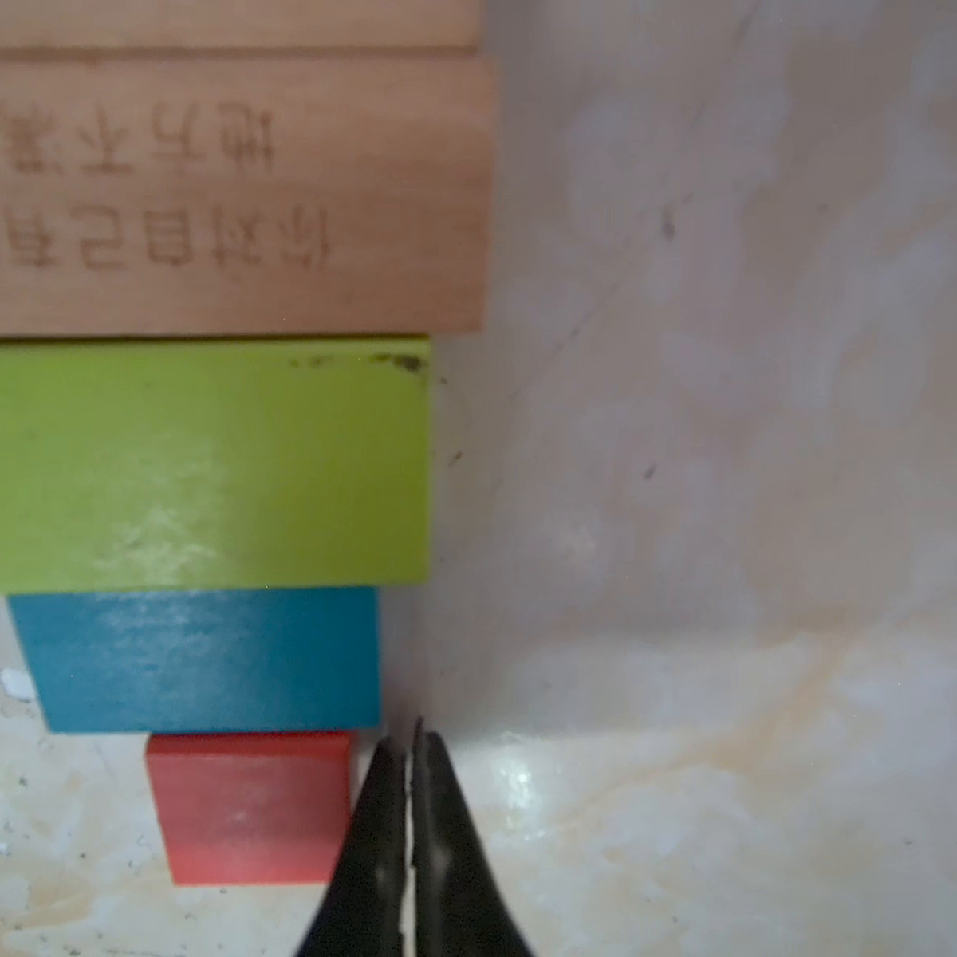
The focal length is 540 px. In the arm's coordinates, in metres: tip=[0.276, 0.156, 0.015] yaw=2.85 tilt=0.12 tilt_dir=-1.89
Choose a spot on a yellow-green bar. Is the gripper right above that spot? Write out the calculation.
Yellow-green bar: at (124, 466)
Where the gripper would land: (411, 744)
Gap right in the picture ≈ -0.034 m
Gap up in the picture ≈ 0.058 m
Picture right, in the arm's axes = (cos(yaw), sin(yaw)) = (cos(2.85), sin(2.85)) = (-0.958, 0.287)
Picture up, in the arm's axes = (-sin(yaw), cos(yaw)) = (-0.287, -0.958)
Move = gap right × picture right + gap up × picture up = -0.034 × (-0.958, 0.287) + 0.058 × (-0.287, -0.958) = (0.016, -0.065) m
Goal = tip + move = (0.276, 0.156) + (0.016, -0.065) = (0.292, 0.091) m
Length of the move = √(0.016² + (-0.065)²) = 0.067 m
Lined up (within 0.02 m)? 0.067 ≥ 0.02, so no
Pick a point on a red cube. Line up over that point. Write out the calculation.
Red cube: at (252, 795)
Where the gripper would land: (411, 744)
Gap right in the picture ≈ -0.023 m
Gap up in the picture ≈ 0.009 m (measured parallel to the ground, though from here the point appears below the landing spot)
Picture right, in the arm's axes = (cos(yaw), sin(yaw)) = (cos(2.85), sin(2.85)) = (-0.958, 0.287)
Picture up, in the arm's axes = (-sin(yaw), cos(yaw)) = (-0.287, -0.958)
Move = gap right × picture right + gap up × picture up = -0.023 × (-0.958, 0.287) + 0.009 × (-0.287, -0.958) = (0.019, -0.015) m
Goal = tip + move = (0.276, 0.156) + (0.019, -0.015) = (0.295, 0.141) m
Length of the move = √(0.019² + (-0.015)²) = 0.024 m
Lined up to begin with (within 0.02 m)? 0.024 ≥ 0.02, so no
